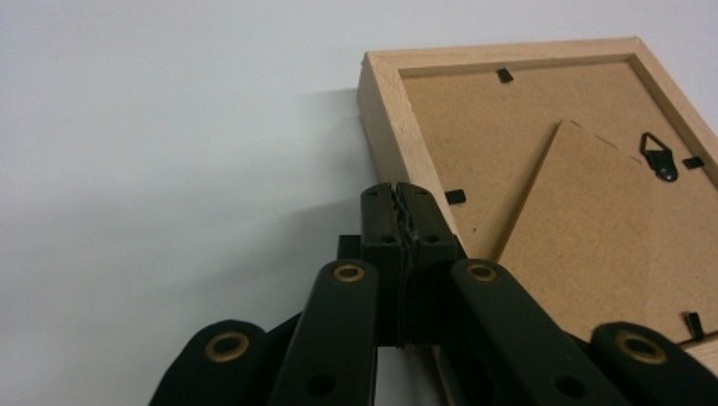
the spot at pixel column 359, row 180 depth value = 136 mm
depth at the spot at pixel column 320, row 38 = 168 mm
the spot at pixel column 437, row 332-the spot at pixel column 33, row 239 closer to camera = the spot at pixel column 437, row 332
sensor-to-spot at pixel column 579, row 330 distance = 103 mm
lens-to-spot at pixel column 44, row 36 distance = 147 mm
